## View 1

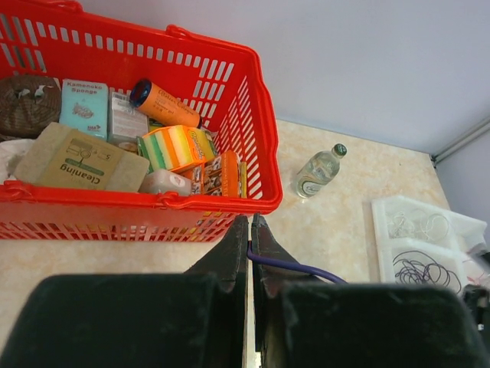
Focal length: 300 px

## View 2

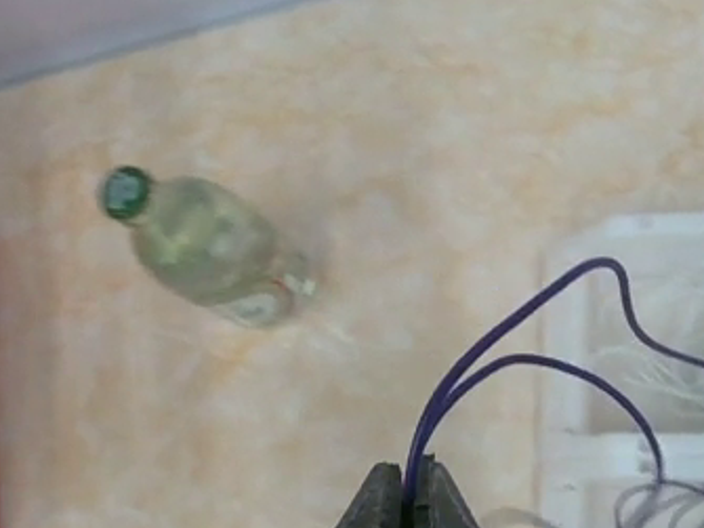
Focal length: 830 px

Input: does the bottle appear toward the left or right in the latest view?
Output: Left.
